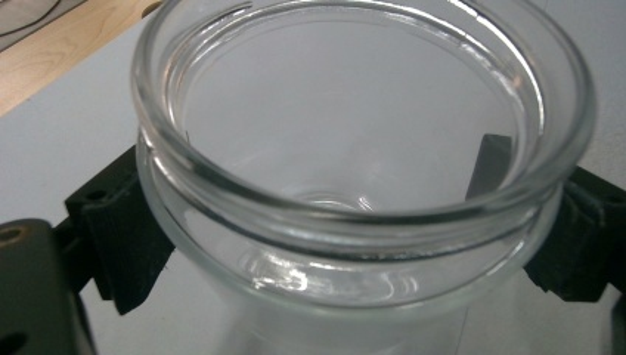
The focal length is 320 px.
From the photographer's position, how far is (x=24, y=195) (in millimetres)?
177

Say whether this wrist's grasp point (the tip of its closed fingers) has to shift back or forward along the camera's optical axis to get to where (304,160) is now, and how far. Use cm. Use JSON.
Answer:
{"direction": "forward", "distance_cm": 5.9}

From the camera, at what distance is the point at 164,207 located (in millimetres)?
73

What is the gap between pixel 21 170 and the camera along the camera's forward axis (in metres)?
0.186

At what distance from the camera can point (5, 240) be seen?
66 mm

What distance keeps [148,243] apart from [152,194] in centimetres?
1.3

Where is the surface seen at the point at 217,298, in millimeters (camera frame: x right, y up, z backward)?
(-45, -57, -151)

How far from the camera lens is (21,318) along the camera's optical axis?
0.050 metres

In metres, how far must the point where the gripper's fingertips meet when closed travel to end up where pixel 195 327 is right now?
0.100

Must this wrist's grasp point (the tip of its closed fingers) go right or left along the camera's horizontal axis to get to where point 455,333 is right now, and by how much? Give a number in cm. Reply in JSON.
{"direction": "right", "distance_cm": 6.0}

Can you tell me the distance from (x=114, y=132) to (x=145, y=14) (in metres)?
0.169

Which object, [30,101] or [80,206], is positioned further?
[30,101]

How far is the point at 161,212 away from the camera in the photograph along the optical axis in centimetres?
7.3

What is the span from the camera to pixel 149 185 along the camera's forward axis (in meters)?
0.075

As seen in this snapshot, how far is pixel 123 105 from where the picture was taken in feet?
0.703

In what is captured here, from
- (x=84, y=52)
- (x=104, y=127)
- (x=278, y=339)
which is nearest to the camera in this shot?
(x=278, y=339)

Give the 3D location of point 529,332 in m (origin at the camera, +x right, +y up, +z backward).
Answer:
(0.099, -0.070, -0.145)

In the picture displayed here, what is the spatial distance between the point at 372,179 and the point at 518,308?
0.092 meters

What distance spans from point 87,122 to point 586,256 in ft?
0.827

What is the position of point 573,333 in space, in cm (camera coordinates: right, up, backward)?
(11.9, -7.1, -14.5)

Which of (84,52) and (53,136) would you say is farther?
(84,52)

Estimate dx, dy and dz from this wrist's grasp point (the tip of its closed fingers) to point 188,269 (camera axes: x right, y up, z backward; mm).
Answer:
(-66, -50, -50)

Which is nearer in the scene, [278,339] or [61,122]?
[278,339]

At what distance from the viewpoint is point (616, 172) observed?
19.4cm

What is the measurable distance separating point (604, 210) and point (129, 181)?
0.340 ft

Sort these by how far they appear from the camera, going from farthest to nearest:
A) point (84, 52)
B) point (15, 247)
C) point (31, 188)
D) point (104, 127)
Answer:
point (84, 52) → point (104, 127) → point (31, 188) → point (15, 247)
